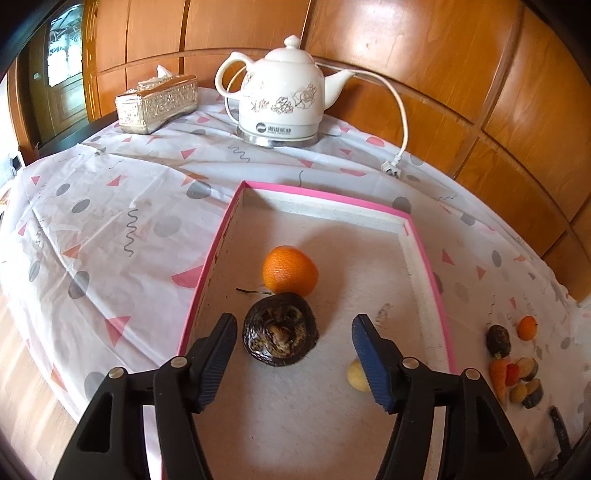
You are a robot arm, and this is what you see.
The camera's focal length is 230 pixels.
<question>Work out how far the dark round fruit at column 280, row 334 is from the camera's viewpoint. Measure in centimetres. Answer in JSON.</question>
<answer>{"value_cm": 12.2}</answer>
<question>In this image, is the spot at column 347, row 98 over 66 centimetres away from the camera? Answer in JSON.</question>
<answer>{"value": false}</answer>
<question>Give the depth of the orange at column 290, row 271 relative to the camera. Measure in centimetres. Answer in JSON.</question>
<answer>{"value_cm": 14.5}</answer>
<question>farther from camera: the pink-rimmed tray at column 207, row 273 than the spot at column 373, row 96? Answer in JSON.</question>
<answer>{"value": false}</answer>
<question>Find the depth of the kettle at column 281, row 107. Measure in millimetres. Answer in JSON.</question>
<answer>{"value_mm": 280}</answer>
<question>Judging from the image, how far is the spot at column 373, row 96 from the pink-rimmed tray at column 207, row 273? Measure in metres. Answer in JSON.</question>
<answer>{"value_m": 0.427}</answer>
